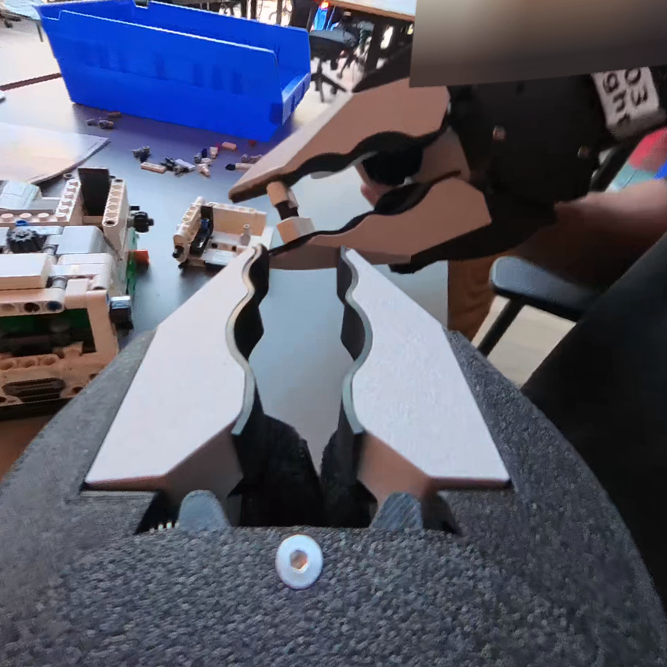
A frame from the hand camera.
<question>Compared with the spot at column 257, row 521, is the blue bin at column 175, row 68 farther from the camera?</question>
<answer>Yes.</answer>
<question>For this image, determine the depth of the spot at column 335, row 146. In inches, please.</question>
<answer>Around 5.7 inches.</answer>
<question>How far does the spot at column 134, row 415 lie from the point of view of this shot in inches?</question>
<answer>Around 2.9 inches.</answer>
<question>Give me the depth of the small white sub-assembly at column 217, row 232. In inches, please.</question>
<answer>Around 11.7 inches.</answer>
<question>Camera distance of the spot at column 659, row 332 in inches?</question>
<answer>Around 8.8 inches.</answer>
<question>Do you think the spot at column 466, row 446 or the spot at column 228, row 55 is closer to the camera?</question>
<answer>The spot at column 466, row 446.</answer>
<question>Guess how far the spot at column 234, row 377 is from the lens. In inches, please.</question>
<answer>Around 3.2 inches.</answer>
